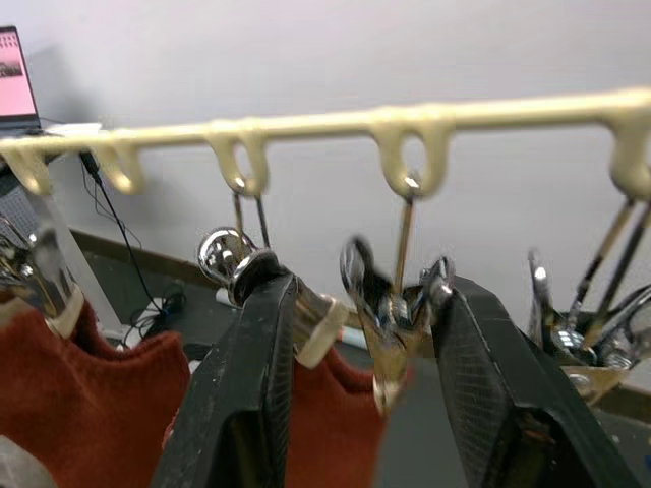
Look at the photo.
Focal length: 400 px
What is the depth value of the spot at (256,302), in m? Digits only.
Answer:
0.080
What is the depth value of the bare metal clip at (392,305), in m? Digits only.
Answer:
0.098
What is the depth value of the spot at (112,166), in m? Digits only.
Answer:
0.122
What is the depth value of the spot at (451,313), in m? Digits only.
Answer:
0.086
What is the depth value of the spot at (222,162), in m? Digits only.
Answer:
0.114
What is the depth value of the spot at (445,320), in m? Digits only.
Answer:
0.088
